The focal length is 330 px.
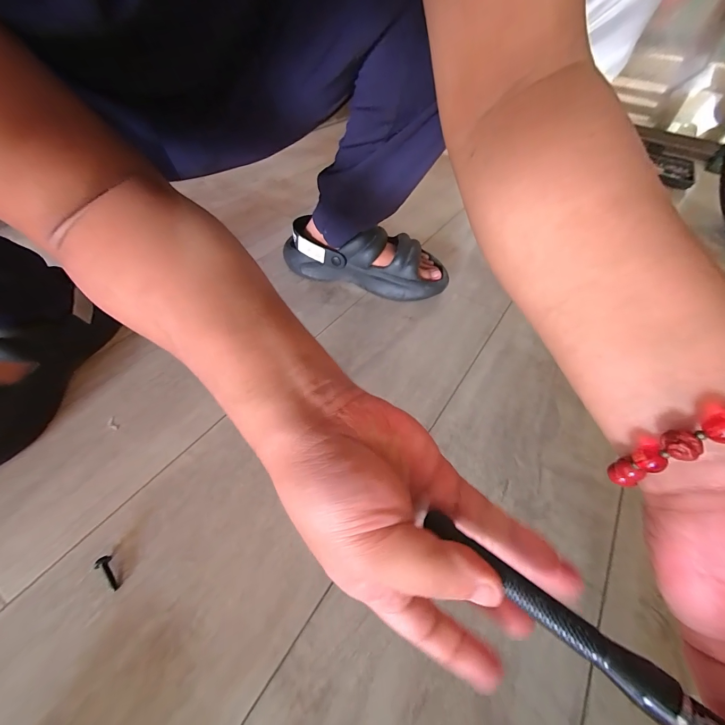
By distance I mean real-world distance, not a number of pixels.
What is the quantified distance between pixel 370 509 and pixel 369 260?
0.416 meters

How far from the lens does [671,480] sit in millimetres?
118

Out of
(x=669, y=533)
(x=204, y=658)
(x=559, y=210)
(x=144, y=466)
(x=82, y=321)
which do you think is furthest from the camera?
(x=82, y=321)

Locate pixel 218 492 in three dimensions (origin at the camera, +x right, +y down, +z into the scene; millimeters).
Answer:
(-141, 128, 320)

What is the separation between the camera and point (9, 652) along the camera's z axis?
0.239 meters

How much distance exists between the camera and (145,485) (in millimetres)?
322

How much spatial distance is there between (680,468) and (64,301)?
0.523 m

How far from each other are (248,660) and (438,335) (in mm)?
399

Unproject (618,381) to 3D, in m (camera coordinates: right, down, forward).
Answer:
(0.105, 0.008, 0.133)

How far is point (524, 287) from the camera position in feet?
0.570

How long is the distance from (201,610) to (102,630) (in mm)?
71

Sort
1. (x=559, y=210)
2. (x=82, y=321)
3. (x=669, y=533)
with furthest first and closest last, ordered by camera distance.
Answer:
(x=82, y=321) > (x=559, y=210) > (x=669, y=533)

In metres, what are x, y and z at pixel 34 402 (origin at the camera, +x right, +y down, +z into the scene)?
(-0.347, 0.042, 0.345)

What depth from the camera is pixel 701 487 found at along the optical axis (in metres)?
0.110

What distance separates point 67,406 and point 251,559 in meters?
0.284

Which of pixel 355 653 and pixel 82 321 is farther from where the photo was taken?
pixel 82 321

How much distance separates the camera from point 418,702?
0.771 feet

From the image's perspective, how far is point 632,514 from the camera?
1.072ft

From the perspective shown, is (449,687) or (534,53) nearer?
(534,53)

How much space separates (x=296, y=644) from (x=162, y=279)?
282 millimetres

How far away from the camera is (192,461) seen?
0.339 metres

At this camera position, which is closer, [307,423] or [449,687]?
[307,423]

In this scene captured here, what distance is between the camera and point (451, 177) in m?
0.801
